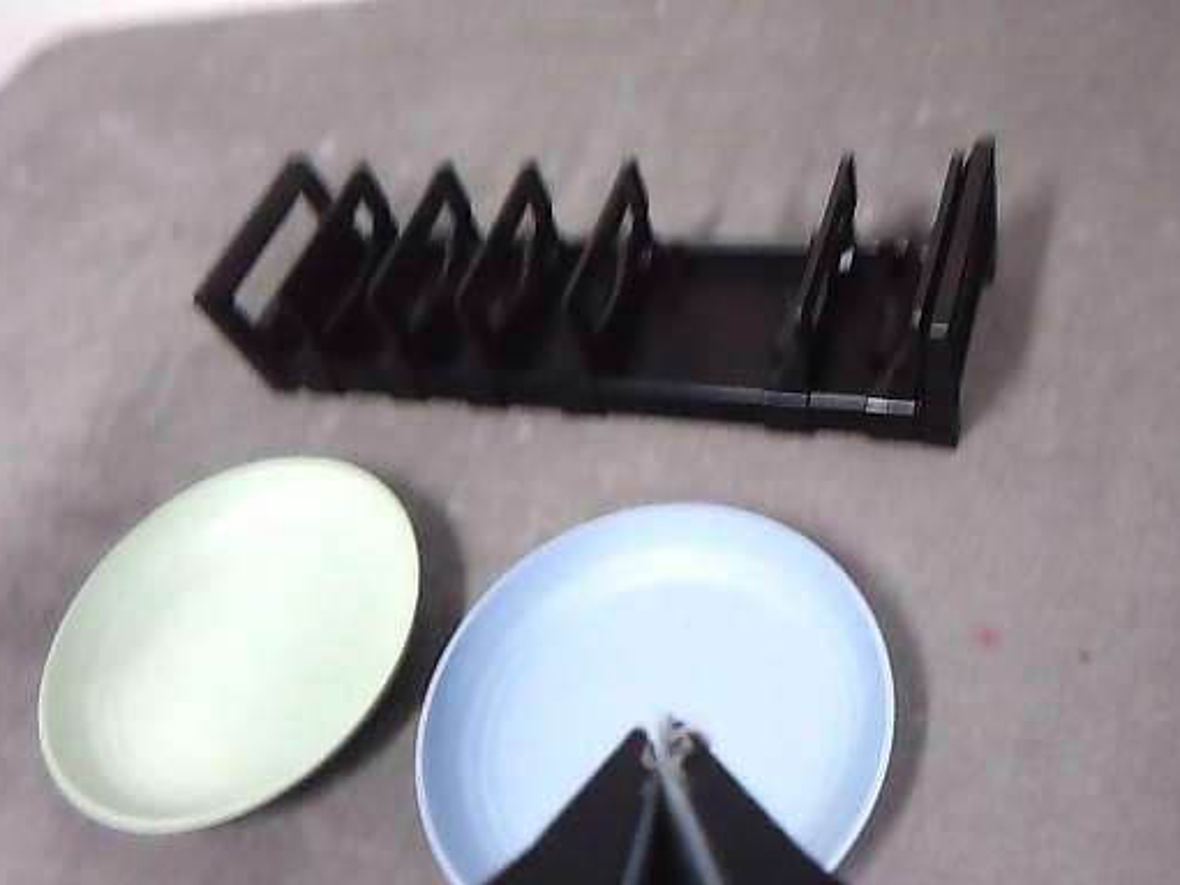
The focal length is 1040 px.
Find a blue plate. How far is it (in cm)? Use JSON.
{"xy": [707, 618], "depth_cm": 46.7}
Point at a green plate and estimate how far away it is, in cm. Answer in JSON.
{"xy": [234, 636], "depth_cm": 53.0}
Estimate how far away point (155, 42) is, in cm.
91.6
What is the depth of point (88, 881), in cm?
47.9
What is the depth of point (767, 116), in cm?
63.8
